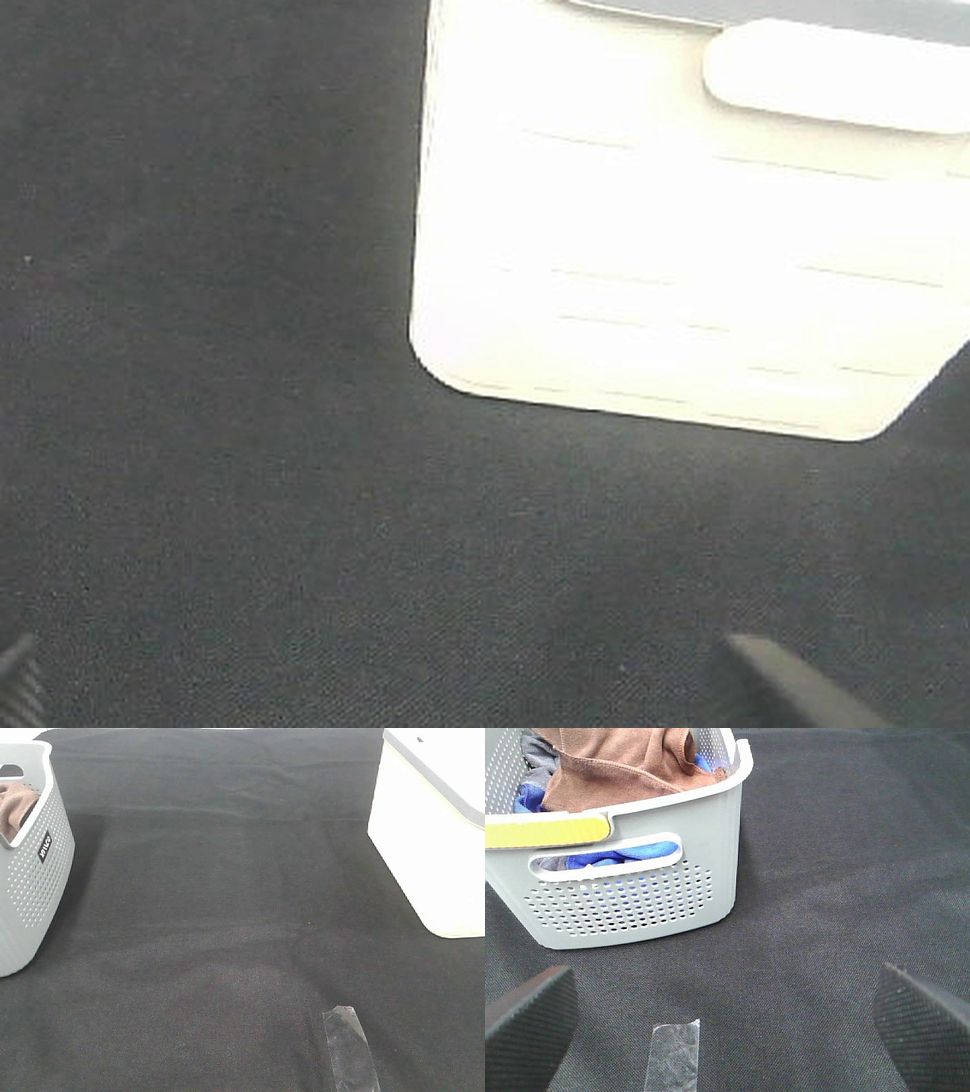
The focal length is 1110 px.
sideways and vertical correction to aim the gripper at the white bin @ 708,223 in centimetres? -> 11.8 to the right, then 0.3 up
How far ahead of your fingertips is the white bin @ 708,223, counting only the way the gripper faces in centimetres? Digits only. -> 27.2
